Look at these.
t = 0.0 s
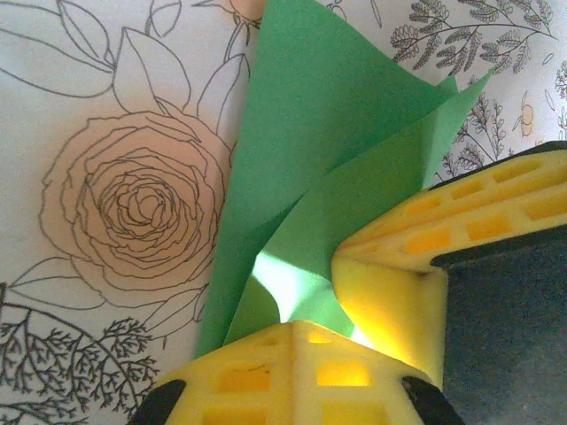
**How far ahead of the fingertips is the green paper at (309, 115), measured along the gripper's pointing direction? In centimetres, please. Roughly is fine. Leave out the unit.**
2

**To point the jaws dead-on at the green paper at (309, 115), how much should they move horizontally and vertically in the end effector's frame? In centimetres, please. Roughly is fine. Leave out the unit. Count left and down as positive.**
0, -6

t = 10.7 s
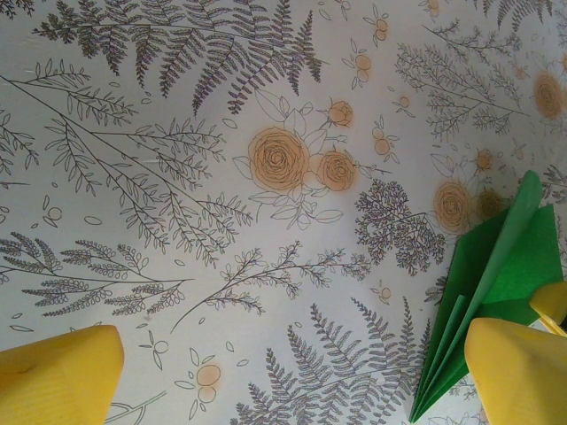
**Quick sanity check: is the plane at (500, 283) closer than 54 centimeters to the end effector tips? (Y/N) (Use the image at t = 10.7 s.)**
Y

